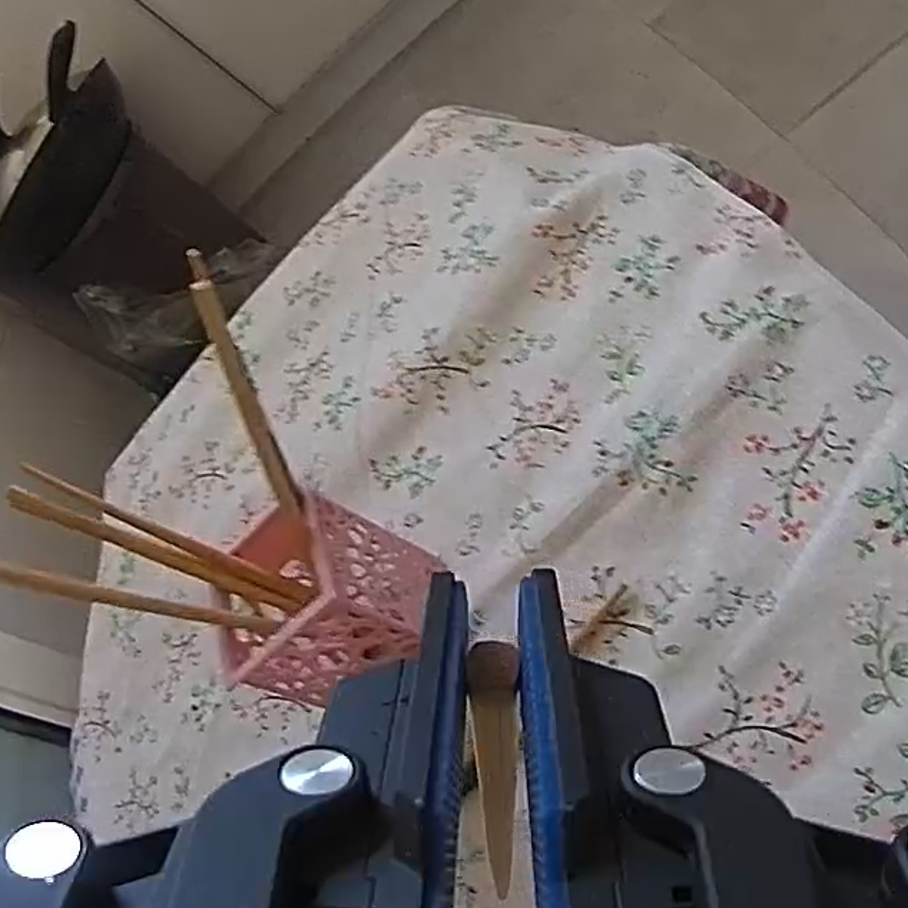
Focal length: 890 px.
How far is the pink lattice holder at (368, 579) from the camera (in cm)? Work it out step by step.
True span ~ 9.3 cm
Edges: (292, 700), (351, 511)
Span in the image = sqrt((351 - 292)**2 + (700 - 511)**2) = 198 px
Distance = focal length * true span / span in the image = 890 * 9.3 / 198 = 41.8 cm
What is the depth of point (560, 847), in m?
0.070
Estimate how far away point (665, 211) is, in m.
0.469
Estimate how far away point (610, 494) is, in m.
0.403
